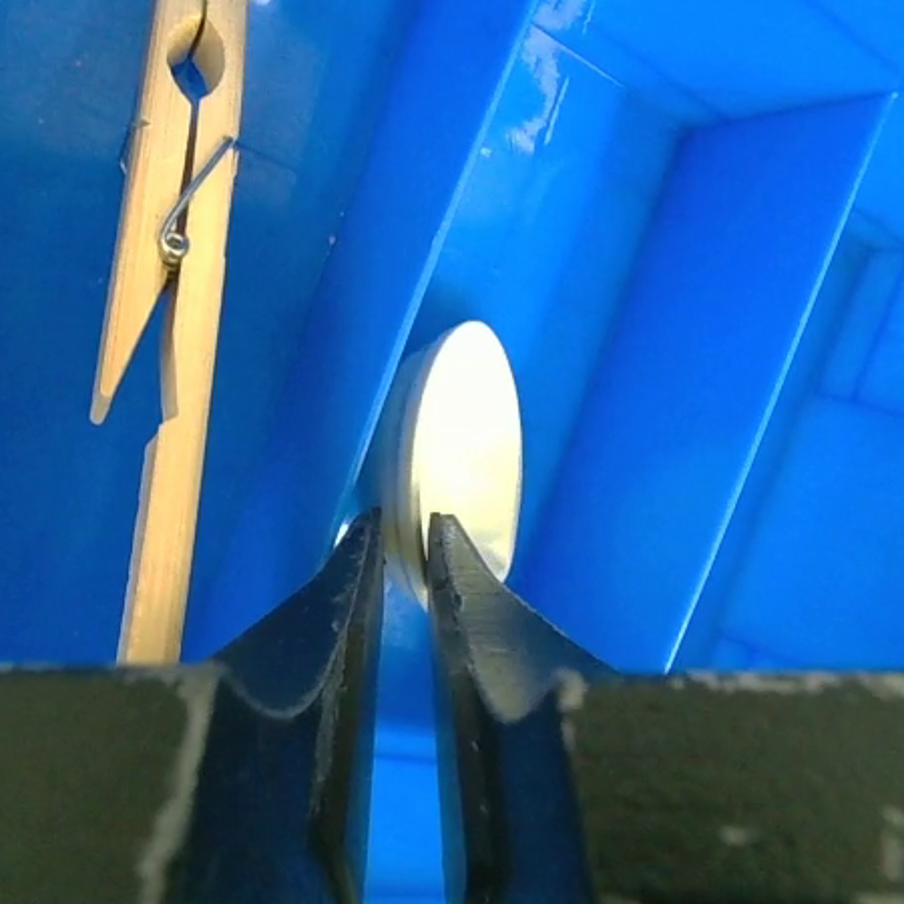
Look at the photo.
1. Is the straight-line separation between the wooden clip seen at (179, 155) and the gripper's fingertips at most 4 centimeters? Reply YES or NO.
NO
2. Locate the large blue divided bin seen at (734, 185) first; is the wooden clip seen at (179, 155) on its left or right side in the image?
Left
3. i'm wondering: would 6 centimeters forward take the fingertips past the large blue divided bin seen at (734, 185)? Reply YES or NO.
NO
